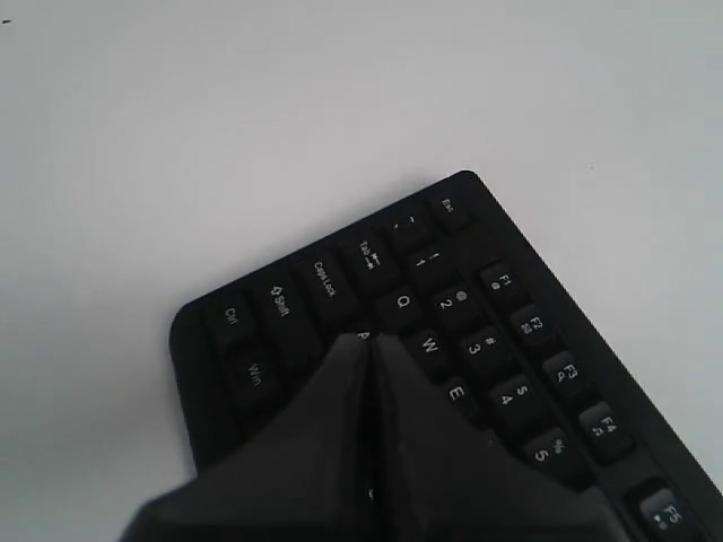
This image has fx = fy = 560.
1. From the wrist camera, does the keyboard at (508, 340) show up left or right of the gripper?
Right.
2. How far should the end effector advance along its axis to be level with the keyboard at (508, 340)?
Approximately 2.8 inches.
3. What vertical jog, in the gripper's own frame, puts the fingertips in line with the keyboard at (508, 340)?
Down: 1.0 inches.
